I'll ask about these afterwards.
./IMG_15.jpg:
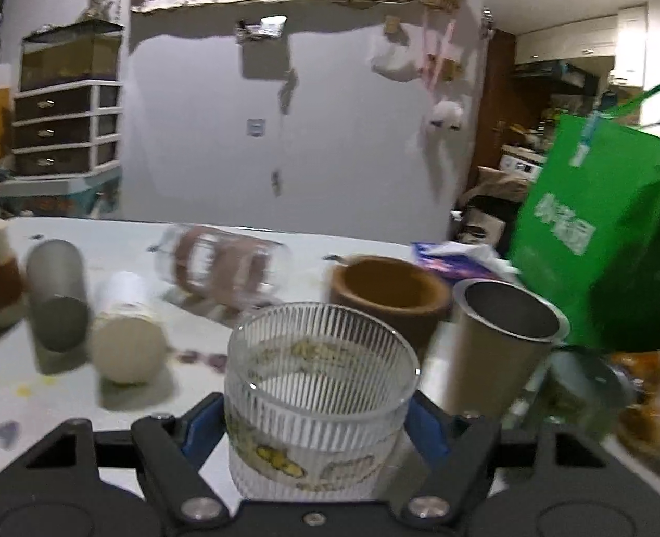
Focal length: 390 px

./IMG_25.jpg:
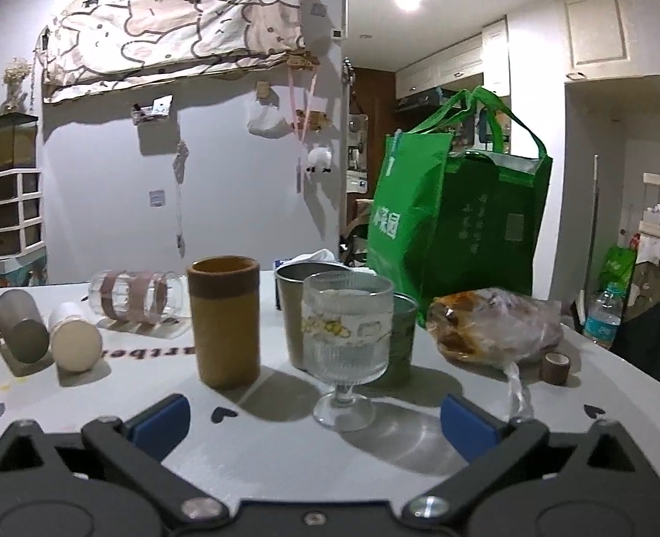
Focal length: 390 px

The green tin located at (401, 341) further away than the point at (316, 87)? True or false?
false
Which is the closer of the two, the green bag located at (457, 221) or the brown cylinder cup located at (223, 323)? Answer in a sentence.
The closer one is the brown cylinder cup.
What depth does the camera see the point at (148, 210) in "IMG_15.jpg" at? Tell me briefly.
Around 1.23 m.
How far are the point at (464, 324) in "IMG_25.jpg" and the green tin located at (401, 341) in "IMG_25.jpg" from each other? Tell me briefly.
Somewhere around 0.10 m.
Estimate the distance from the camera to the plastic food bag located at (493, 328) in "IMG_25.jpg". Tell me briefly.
Maybe 0.41 m.
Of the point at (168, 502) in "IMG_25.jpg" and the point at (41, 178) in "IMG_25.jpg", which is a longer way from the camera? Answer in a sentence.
The point at (41, 178) in "IMG_25.jpg", it's more distant.
